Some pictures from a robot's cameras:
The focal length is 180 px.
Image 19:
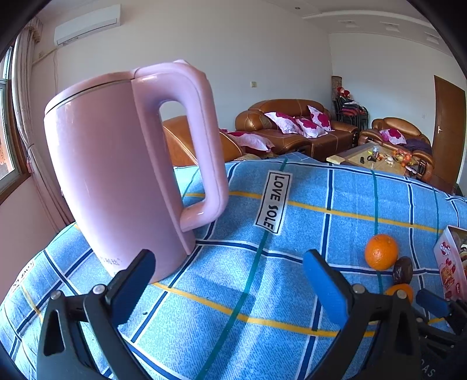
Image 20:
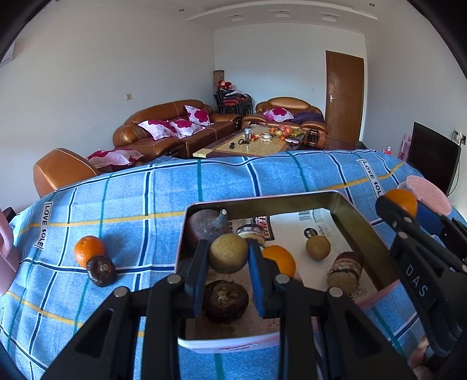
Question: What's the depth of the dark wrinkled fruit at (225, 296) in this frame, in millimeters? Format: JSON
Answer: {"result_mm": 127}

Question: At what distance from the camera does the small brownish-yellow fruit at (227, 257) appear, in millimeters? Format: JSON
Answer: {"result_mm": 102}

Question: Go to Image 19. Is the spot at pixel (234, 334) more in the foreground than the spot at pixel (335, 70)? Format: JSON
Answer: {"result": true}

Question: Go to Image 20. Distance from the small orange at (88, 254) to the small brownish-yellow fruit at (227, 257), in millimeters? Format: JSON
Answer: {"result_mm": 182}

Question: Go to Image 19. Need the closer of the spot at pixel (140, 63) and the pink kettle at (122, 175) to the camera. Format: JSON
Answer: {"result": "pink kettle at (122, 175)"}

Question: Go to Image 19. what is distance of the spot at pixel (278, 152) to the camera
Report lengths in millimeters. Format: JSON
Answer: {"result_mm": 1664}

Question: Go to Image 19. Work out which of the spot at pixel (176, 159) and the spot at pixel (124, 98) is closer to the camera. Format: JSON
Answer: {"result": "spot at pixel (124, 98)"}

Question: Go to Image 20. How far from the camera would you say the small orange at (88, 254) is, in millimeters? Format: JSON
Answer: {"result_mm": 160}

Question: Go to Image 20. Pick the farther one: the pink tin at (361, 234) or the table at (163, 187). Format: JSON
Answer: {"result": "table"}

